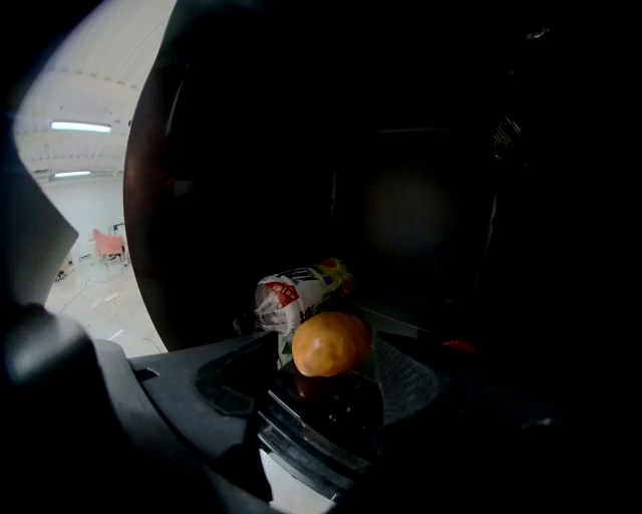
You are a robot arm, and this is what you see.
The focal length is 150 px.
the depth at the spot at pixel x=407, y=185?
22.3 cm from the camera.
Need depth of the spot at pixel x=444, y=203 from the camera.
19.5 cm, roughly.
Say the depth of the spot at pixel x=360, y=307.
30.8 cm.
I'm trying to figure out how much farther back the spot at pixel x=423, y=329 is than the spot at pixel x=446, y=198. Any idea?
About 3.9 cm further away.
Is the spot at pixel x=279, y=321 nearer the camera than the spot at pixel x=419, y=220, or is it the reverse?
That's the spot at pixel x=279, y=321.
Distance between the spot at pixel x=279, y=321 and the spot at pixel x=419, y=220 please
approx 26.2 cm
